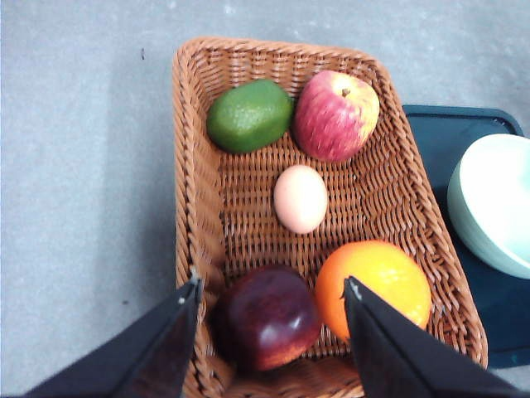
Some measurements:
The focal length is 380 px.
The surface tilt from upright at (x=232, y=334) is 33 degrees.
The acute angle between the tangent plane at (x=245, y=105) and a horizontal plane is 16 degrees.
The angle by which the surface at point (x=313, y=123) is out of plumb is 14 degrees.
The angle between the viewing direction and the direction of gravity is 30 degrees.
